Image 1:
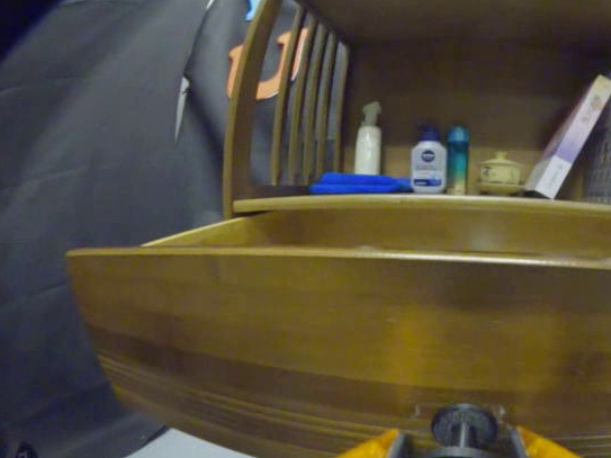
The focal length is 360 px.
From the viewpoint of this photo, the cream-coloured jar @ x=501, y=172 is 515 mm away.
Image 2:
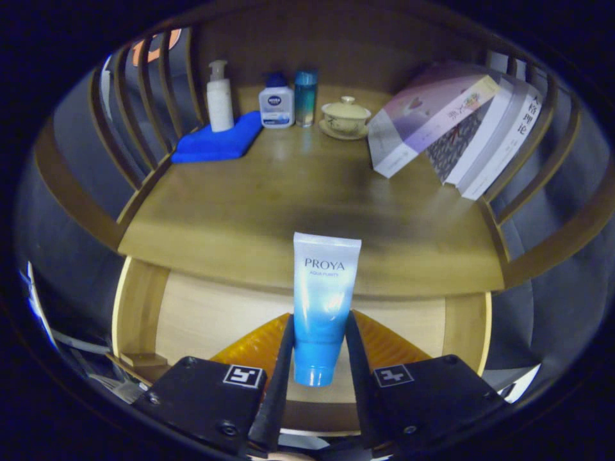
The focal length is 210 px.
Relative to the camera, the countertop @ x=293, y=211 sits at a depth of 235 mm.
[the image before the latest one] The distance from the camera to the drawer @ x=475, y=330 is 115 mm.
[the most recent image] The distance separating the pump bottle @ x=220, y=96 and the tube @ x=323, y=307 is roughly 399 mm.
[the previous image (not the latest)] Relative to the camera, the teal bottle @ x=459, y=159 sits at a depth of 594 mm.
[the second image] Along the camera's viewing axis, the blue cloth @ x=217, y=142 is 279 mm out.
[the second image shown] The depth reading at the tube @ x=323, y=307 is 124 mm.
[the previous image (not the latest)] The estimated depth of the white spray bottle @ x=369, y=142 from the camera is 638 mm.
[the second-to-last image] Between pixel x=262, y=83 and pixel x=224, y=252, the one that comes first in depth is pixel x=224, y=252.
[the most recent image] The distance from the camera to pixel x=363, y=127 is 305 mm.
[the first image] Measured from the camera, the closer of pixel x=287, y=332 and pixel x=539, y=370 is pixel x=539, y=370.
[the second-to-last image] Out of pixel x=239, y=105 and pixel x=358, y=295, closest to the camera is pixel x=358, y=295.
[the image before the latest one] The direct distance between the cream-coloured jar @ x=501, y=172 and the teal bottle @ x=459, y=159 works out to 95 mm.
